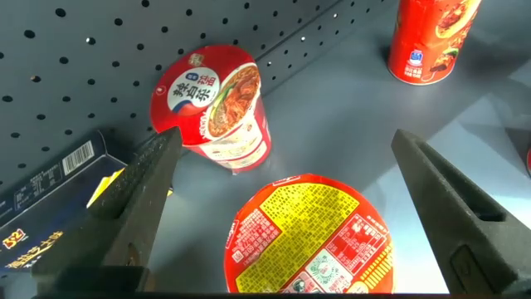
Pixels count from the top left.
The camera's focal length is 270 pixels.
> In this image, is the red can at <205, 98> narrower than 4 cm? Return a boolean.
false
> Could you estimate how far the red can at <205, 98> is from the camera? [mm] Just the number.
232
